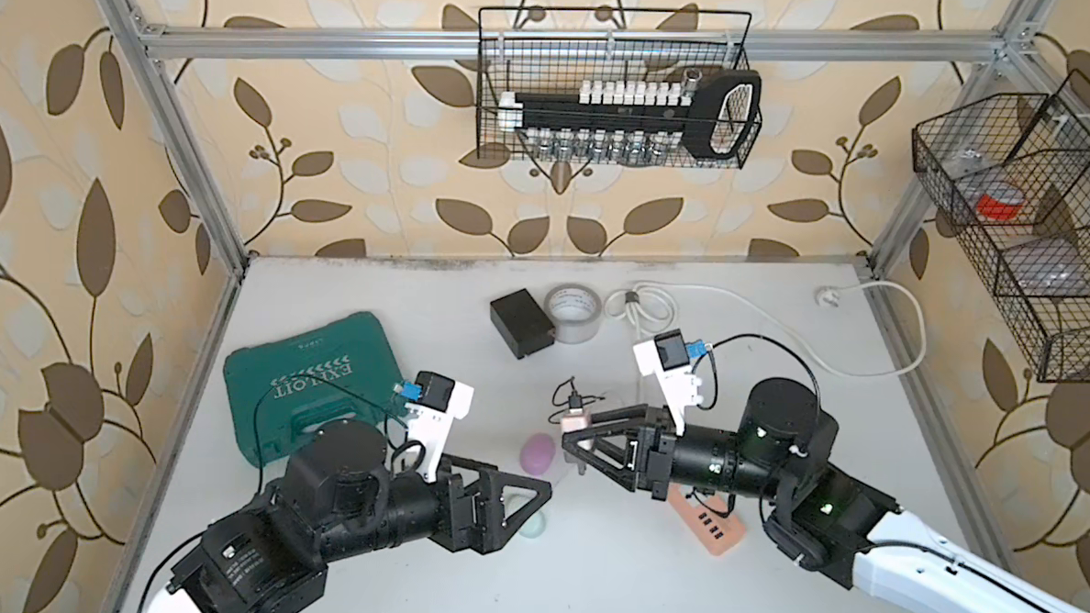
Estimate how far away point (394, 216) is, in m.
1.19
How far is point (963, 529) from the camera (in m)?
0.91
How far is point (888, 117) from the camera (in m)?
1.03
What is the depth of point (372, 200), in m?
1.17
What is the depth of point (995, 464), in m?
0.98
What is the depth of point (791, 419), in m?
0.54
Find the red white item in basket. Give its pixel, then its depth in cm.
(996, 208), 82.1 cm
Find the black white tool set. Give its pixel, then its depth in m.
(718, 115), 0.849 m
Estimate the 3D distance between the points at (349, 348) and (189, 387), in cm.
28.7
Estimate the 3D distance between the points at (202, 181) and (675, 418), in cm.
89.4
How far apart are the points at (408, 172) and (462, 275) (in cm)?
20.5
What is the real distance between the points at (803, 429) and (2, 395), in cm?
79.9
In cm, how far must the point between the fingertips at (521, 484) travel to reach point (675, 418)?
15.9
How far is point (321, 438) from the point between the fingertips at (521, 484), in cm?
22.2
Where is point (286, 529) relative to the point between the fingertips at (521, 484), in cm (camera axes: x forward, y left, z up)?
-13.2, 17.9, -0.3
